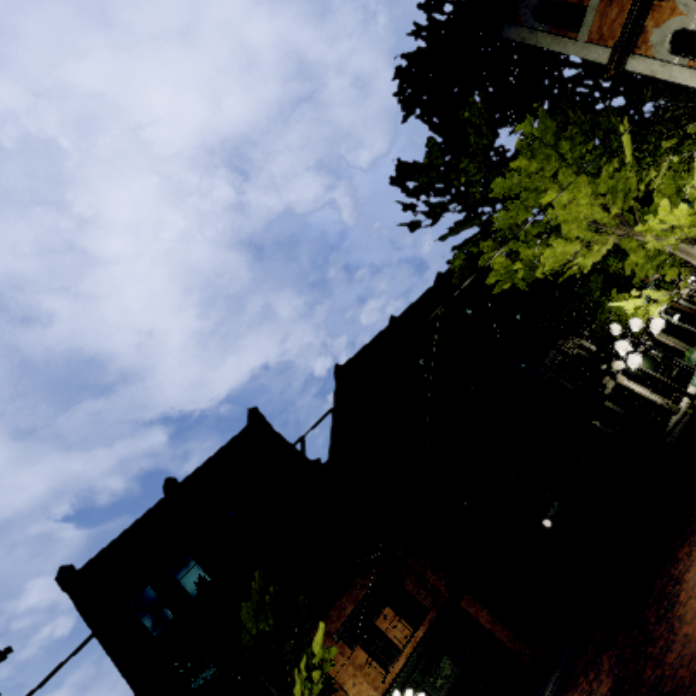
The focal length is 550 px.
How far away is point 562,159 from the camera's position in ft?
40.5

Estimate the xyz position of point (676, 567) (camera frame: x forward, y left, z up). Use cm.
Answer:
(1547, -802, -519)

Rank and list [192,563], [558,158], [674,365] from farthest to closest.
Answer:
[674,365] → [192,563] → [558,158]

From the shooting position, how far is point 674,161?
20.2m

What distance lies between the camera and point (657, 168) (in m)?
19.8

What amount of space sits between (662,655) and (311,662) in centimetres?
890

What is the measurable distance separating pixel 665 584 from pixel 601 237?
8.90 m

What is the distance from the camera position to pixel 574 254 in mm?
13312

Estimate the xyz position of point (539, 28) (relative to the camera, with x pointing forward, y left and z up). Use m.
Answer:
(11.93, -4.29, 7.24)

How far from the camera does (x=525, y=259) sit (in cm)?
1340

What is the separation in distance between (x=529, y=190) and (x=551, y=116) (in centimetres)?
255

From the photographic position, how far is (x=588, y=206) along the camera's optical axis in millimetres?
12446

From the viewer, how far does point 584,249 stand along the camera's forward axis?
13341mm

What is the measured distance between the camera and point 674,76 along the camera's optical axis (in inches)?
432

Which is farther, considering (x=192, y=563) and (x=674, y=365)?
(x=674, y=365)

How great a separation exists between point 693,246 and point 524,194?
136 inches

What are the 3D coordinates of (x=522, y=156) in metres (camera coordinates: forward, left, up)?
(12.23, -3.86, 4.37)

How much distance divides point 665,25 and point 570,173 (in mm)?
3208

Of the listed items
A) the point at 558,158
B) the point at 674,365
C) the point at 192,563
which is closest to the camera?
the point at 558,158

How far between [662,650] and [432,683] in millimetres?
10866

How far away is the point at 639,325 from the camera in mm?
12345
